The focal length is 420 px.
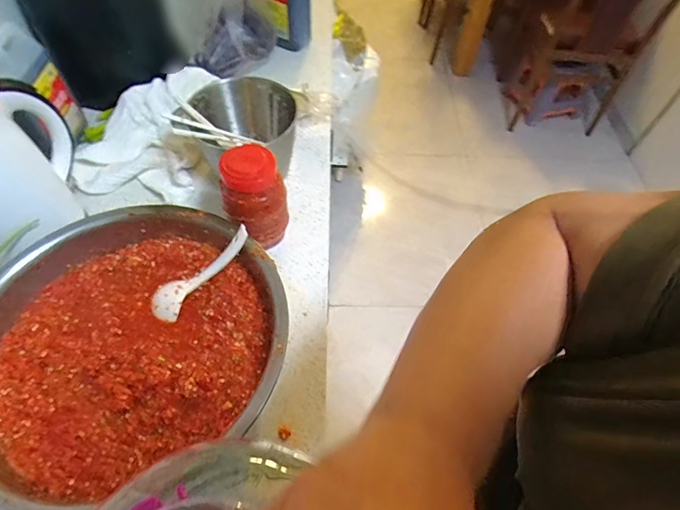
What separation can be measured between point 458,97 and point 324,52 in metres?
1.109

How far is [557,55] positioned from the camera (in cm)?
159.6

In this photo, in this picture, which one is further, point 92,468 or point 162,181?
point 162,181

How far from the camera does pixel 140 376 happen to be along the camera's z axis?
0.499 metres

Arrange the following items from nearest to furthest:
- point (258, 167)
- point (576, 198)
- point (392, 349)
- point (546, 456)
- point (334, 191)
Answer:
point (546, 456) < point (576, 198) < point (258, 167) < point (392, 349) < point (334, 191)

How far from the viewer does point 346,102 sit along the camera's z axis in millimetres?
1472

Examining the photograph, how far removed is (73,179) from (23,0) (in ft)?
1.024

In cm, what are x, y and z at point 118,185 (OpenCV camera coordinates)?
(-39.5, -12.3, 74.4)

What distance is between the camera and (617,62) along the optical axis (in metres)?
1.569

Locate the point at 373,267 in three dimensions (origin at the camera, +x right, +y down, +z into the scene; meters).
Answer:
(0.124, 0.048, 1.577)

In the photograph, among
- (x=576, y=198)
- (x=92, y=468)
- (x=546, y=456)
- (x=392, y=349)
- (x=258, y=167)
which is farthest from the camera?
(x=392, y=349)

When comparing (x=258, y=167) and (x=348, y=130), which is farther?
(x=348, y=130)

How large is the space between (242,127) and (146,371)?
0.461 m

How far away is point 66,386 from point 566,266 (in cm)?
54.1

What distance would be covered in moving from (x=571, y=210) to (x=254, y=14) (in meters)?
0.842

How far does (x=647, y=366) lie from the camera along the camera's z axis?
218 millimetres

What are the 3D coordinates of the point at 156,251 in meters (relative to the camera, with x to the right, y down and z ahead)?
(-0.266, -0.005, 0.605)

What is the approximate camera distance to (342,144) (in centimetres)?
166.0

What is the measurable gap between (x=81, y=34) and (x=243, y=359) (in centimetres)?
65.9

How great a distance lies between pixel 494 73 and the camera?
2008mm

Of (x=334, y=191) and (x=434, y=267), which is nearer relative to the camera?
(x=434, y=267)

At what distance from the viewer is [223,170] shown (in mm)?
572

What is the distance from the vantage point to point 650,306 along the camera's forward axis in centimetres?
22.2
